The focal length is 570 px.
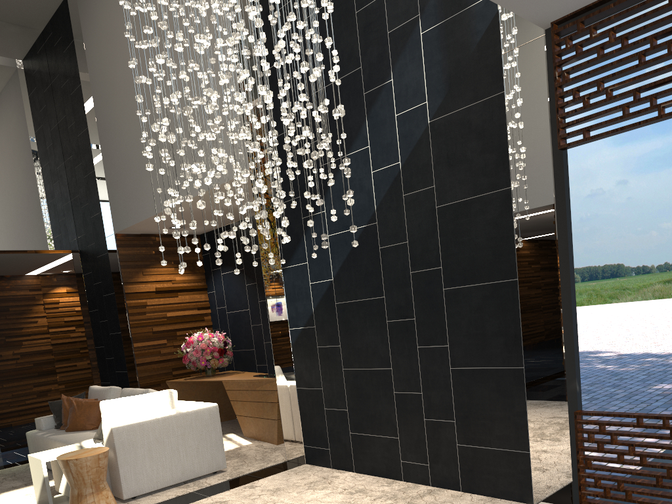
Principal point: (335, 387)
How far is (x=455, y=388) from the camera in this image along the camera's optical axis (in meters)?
4.02

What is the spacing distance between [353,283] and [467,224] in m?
1.14

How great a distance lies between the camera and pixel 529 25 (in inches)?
127

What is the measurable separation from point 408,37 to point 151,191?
3.93 metres

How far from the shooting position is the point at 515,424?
146 inches

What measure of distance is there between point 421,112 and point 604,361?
206cm

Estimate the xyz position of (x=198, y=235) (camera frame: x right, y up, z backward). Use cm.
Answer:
(-206, 228, -847)

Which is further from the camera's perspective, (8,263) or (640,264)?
(8,263)

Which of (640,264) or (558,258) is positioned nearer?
(640,264)

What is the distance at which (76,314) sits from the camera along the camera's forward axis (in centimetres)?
1142

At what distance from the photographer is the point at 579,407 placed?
335 centimetres

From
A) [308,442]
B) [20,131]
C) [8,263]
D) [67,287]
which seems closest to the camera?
[308,442]

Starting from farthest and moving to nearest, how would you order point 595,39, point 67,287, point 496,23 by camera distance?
point 67,287
point 496,23
point 595,39

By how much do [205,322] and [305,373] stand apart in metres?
3.87

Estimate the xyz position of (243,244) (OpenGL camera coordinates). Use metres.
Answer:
(-1.27, 1.96, -7.74)

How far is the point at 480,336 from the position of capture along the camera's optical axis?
380 centimetres

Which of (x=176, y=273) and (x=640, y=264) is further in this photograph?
(x=176, y=273)

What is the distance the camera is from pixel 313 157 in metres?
3.10

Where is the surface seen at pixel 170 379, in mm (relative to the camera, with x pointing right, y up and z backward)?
(-2391, 120, -8197)

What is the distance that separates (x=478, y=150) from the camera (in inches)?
141

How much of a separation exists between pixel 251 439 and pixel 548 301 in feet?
14.2

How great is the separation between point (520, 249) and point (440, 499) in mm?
1774

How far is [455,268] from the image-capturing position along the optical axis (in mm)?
3852
